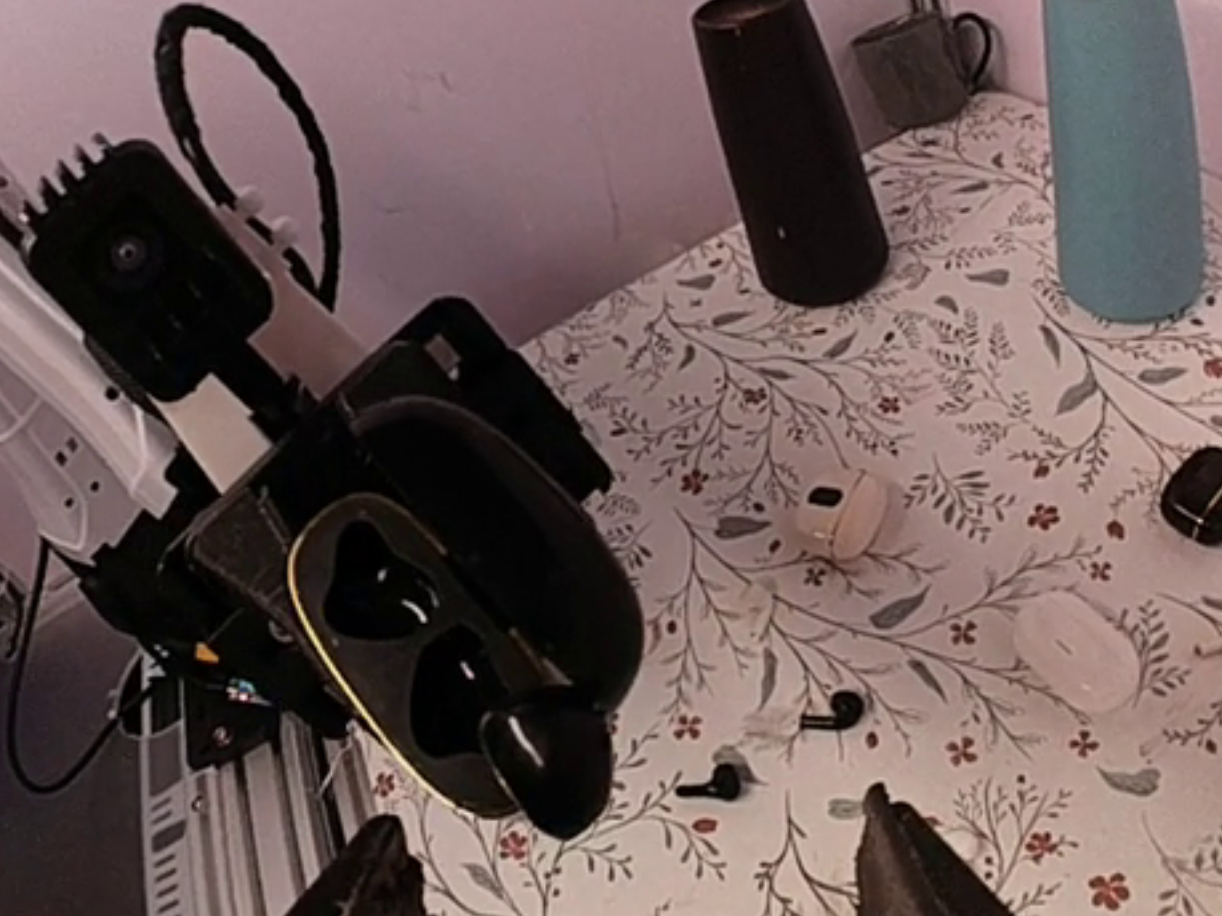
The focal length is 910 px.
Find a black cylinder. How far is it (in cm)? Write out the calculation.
Position in the image: (792, 153)
Edges: (726, 165), (851, 125)
Apparent span = √((851 − 726)² + (165 − 125)²) = 131 px
Real span ≈ 8.6 cm
Depth = focal length × real span / apparent span = 910 × 8.6 / 131 = 59.7 cm
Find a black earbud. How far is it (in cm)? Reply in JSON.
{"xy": [845, 714], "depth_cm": 38.7}
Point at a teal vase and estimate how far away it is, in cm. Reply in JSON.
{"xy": [1122, 121], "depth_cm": 41.6}
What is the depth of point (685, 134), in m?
0.77
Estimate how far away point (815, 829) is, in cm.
35.7
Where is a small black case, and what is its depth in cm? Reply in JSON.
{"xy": [1212, 493], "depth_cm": 37.3}
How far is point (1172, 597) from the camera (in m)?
0.37
